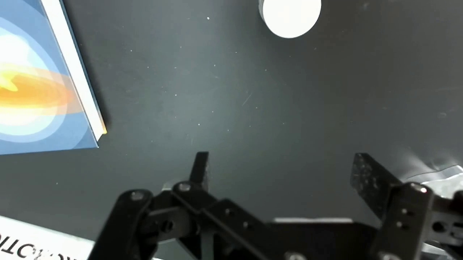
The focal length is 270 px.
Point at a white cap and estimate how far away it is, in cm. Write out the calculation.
Location: (290, 15)
Edges: (263, 19), (317, 19)
Size in pixels = 317 − 263 = 54 px
Actual size ≈ 5.3 cm
Distance = focal length × actual size / size in pixels = 270 × 5.3 / 54 = 26.5 cm
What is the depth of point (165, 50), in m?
0.353
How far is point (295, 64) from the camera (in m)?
0.361
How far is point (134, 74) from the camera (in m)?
0.370
